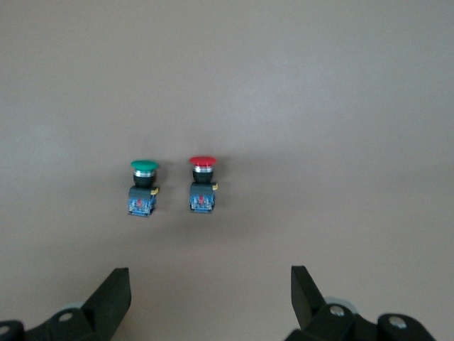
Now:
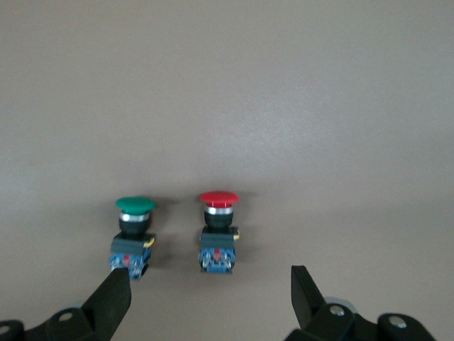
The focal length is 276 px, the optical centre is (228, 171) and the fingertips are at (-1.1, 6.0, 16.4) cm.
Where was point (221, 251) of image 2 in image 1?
[204, 198]
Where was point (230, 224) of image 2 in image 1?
[211, 180]
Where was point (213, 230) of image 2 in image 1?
[198, 183]
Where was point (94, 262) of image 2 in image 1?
[116, 206]
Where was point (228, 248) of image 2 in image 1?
[209, 196]
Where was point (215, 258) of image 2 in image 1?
[200, 202]
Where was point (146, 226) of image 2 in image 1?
[152, 180]
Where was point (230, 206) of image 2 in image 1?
[211, 166]
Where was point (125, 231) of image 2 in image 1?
[138, 184]
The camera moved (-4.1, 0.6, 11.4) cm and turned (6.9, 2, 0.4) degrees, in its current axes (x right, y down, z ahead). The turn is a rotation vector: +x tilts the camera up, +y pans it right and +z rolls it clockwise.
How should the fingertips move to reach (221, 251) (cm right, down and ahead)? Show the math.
In image 1: (204, 198)
Lens distortion: small
Without the rotation = (204, 198) rotated by (-6.9, -2, -0.4) degrees = (194, 232)
Shift in x = 194 - 221 = -27 px
Pixels from centre = 194 - 228 = -34 px
Depth = (focal length * move right - pixels from centre * move ahead) / shift = (276 * (-4.1) - (-34) * 11.4) / (-27) = (-1131.6 - (-387.6)) / (-27) = -744 / (-27) = 27.6 cm
Right of the camera = (x - centre x) * depth / focal length = (221 - 228) * 27.6 / 276 = -0.7 cm
Down from the camera = (y - centre y) * depth / focal length = (251 - 171) * 27.6 / 276 = 8.0 cm
Offset = (right, down, depth) - fingertips = (-0.7, 8.0, 27.6) - (-1.1, 6.0, 16.4) = (0.4, 2.0, 11.2) cm
If I closed now, would that point be between the fingertips? no
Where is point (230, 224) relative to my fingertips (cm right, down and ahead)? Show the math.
In image 1: (211, 180)
Lens distortion: small
Without the rotation = (211, 180) rotated by (-6.9, -2, -0.4) degrees = (201, 214)
Shift in x = 201 - 230 = -29 px
Pixels from centre = 201 - 228 = -27 px
Depth = (focal length * move right - pixels from centre * move ahead) / shift = (276 * (-4.1) - (-27) * 11.4) / (-29) = (-1131.6 - (-307.8)) / (-29) = -823.8 / (-29) = 28.4 cm
Right of the camera = (x - centre x) * depth / focal length = (230 - 228) * 28.4 / 276 = 0.2 cm
Down from the camera = (y - centre y) * depth / focal length = (224 - 171) * 28.4 / 276 = 5.5 cm
Offset = (right, down, depth) - fingertips = (0.2, 5.5, 28.4) - (-1.1, 6.0, 16.4) = (1.3, -0.5, 12.0) cm
If I closed now, would that point be between the fingertips? no
